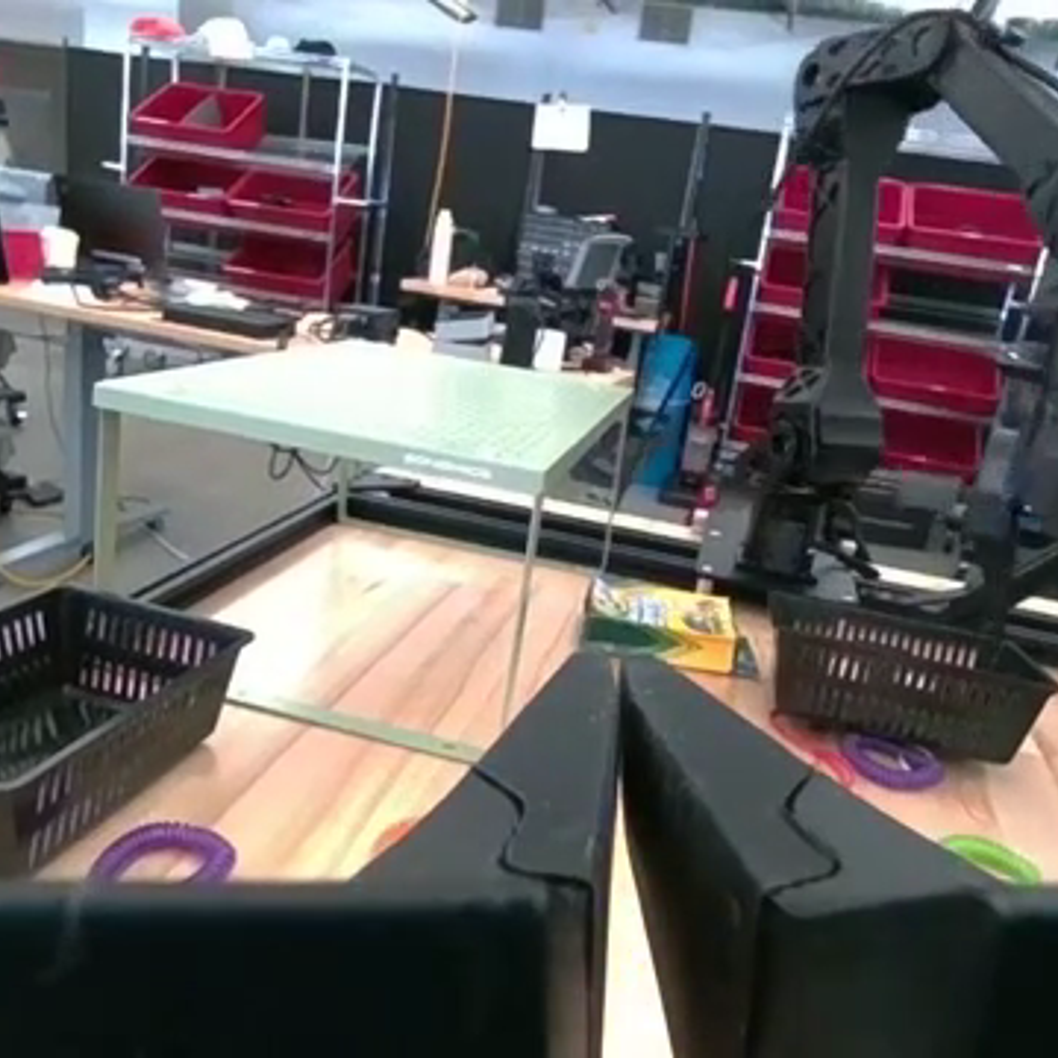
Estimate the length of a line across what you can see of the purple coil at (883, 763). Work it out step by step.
Physical span ≈ 5.3 cm
Edges: (844, 754), (941, 776)
Apparent span = √((941 - 844)² + (776 - 754)²) = 99 px
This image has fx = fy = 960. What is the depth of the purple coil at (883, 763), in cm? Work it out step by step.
Distance = focal length × physical span / apparent span = 960 × 5.3 / 99 = 51.4 cm
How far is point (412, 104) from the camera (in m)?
4.130
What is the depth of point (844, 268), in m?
0.699
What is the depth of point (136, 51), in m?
4.260
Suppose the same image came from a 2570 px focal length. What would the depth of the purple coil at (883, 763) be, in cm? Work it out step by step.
Distance = focal length × physical span / apparent span = 2570 × 5.3 / 99 = 137.6 cm
